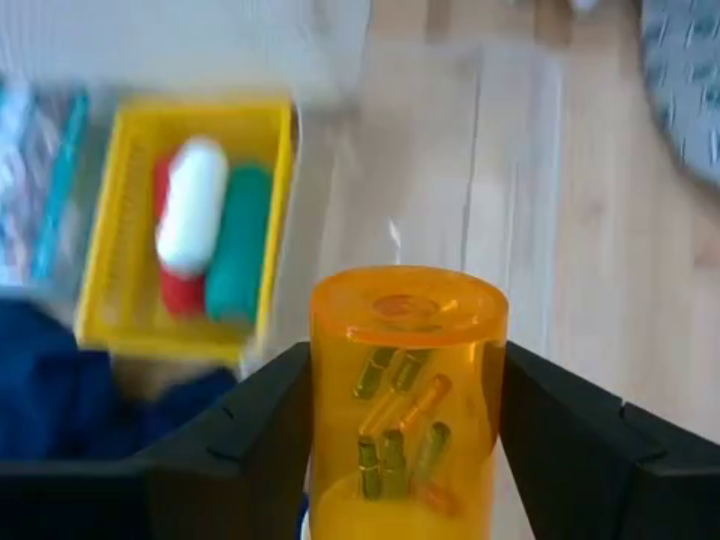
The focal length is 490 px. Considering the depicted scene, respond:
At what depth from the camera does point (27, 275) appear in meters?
0.303

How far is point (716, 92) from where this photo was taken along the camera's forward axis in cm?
28.5

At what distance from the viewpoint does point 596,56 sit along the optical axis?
320 mm

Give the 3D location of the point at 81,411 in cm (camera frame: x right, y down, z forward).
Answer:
(-14.2, 7.2, 24.6)

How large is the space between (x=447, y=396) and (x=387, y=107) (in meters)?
0.287

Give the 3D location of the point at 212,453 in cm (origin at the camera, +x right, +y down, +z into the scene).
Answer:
(-1.8, 2.3, 5.9)

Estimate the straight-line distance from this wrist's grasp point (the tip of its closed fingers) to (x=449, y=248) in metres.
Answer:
0.209

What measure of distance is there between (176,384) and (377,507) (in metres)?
0.254

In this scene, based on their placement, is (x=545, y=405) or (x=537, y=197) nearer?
(x=545, y=405)

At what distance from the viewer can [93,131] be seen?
1.070ft

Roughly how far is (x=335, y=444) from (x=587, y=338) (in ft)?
0.782

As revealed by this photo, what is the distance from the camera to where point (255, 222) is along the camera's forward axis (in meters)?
0.289

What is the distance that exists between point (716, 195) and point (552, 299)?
0.381 ft

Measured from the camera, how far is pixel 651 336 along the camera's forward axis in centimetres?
27.8

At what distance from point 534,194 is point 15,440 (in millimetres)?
310

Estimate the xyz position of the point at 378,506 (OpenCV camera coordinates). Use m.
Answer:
(0.003, 0.044, 0.089)

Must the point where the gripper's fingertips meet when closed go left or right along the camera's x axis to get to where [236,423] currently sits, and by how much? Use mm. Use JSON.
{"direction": "left", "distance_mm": 28}

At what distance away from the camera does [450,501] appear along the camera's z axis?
9.0 centimetres

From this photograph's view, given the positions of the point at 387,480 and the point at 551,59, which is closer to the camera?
the point at 387,480

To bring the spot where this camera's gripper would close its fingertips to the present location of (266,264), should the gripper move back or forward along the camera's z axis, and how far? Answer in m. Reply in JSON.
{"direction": "forward", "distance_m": 0.159}

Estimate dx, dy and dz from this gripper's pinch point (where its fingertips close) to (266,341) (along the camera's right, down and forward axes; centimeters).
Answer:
(-6.1, 1.8, 15.0)

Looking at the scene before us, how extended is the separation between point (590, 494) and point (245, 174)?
0.905 ft

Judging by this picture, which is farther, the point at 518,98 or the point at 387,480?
the point at 518,98

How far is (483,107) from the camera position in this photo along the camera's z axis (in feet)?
1.073

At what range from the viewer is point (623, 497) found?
0.196 feet
